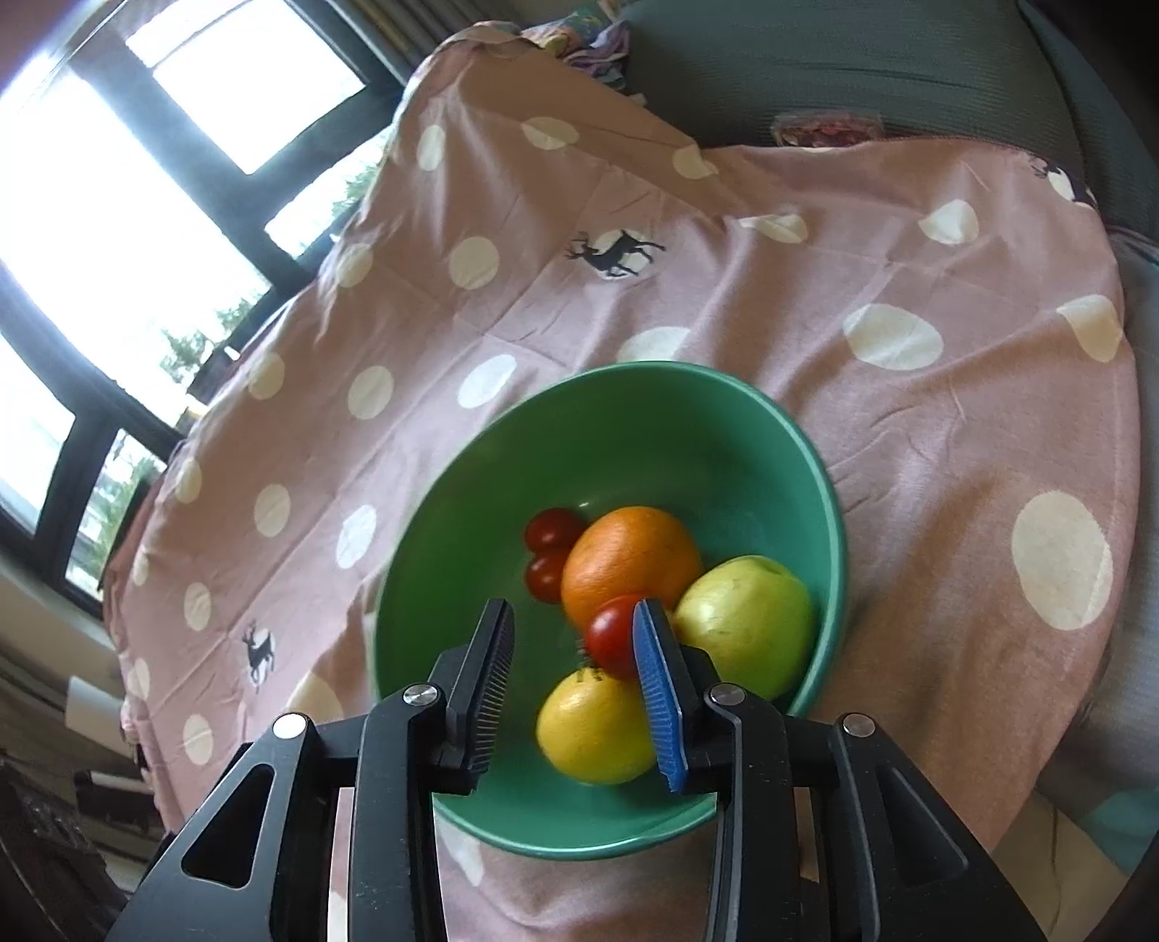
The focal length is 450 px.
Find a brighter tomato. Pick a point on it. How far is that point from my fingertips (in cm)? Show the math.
Where the fingertips would meet: pixel (580, 620), depth ≈ 12.9 cm
Brighter tomato: pixel (609, 632), depth ≈ 14.1 cm
Forward = object depth − fingertip depth = 14.1 − 12.9 = 1.2 cm
Right of the fingertips ≈ 1.0 cm
Down from the fingertips ≈ 0.8 cm
Straight-line distance = √(forward² + right² + down²) = √(1.2² + 1.0² + 0.8²) = 1.8 cm
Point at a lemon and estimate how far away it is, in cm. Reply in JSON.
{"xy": [593, 721], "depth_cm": 14.0}
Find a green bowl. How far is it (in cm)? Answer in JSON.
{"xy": [686, 440], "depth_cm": 19.8}
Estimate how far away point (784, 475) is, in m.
0.15
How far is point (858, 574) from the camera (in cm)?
15.9
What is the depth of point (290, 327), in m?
0.49
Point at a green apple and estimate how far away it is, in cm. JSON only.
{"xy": [750, 613], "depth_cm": 13.2}
